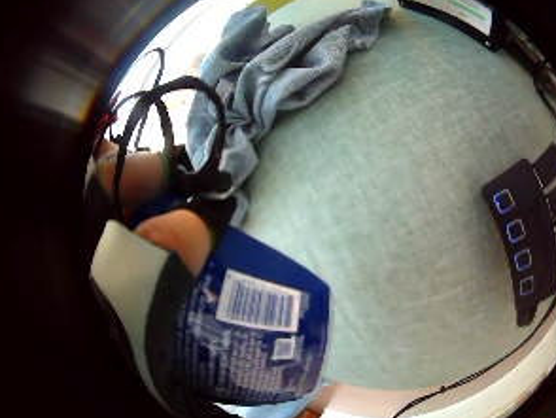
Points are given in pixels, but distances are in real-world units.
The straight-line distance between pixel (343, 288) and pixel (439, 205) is 10.3 centimeters.
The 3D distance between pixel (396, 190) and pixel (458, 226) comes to 5.2 centimeters.
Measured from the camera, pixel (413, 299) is 7.1 centimeters away.
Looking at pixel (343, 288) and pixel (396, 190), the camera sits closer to pixel (396, 190).
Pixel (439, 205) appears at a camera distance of 5.8 centimeters.
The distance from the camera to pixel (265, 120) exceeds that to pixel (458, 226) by 8.9 centimeters.
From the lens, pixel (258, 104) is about 12.1 centimeters away.
